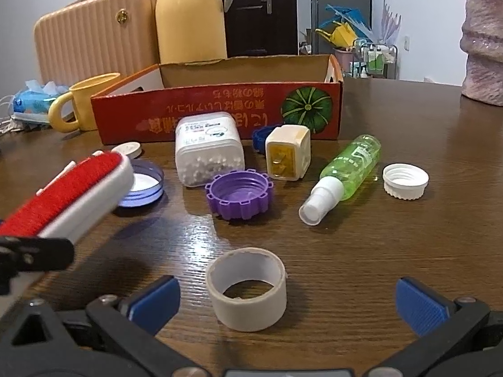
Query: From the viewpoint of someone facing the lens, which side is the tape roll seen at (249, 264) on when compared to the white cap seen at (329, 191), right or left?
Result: right
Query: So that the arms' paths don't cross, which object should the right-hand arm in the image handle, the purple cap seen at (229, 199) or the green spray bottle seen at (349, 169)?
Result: the green spray bottle
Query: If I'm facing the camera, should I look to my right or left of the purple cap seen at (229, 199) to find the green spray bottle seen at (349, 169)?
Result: left
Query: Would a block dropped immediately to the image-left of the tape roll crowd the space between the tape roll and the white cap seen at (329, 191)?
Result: no
